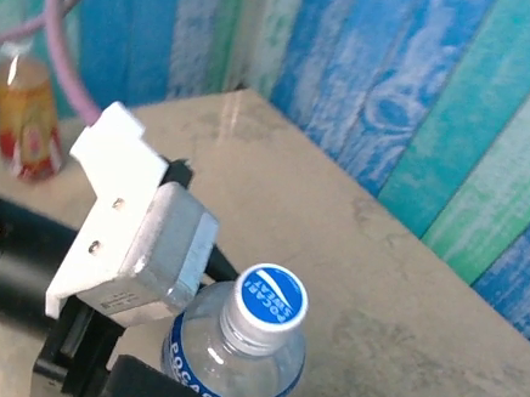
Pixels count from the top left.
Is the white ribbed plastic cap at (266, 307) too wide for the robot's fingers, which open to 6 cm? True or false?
False
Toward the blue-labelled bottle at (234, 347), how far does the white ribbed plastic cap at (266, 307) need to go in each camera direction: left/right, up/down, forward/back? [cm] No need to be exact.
1 cm left, then 2 cm down, then 2 cm forward
